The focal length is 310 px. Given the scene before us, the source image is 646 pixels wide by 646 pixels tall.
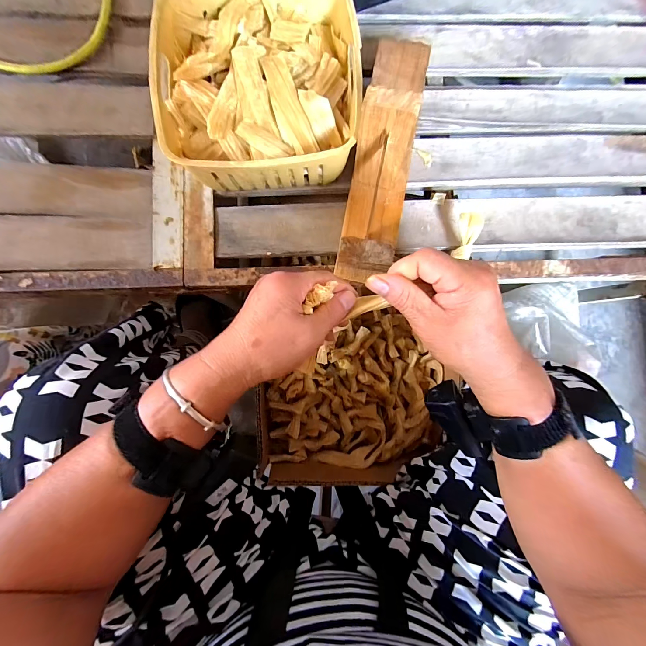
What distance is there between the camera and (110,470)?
7.79 inches

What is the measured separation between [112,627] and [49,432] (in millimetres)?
167

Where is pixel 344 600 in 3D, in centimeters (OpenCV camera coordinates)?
(1.9, 24.9, 27.4)

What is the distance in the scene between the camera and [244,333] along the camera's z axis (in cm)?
21.3

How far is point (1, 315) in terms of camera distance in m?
0.39

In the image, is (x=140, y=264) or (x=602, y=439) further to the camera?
(x=140, y=264)

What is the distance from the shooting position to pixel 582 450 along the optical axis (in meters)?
0.23

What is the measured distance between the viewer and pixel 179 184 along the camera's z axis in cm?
34.7

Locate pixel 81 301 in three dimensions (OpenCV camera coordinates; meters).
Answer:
(-0.390, -0.035, 0.492)

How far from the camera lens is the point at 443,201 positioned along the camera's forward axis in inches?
13.67

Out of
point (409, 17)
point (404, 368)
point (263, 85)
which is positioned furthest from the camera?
point (404, 368)

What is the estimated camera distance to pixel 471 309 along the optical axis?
205 millimetres

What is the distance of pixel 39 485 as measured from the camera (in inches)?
7.76

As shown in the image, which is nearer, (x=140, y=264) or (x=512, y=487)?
(x=512, y=487)

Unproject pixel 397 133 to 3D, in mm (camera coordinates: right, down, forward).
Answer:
(60, -153, 246)

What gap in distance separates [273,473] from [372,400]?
188mm

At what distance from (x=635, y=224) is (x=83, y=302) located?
0.77 m

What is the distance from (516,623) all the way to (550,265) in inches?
14.01

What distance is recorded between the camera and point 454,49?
37.2 cm

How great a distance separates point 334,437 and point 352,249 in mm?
300

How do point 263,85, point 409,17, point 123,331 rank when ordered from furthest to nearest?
point 409,17
point 123,331
point 263,85

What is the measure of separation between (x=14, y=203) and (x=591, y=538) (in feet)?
2.01
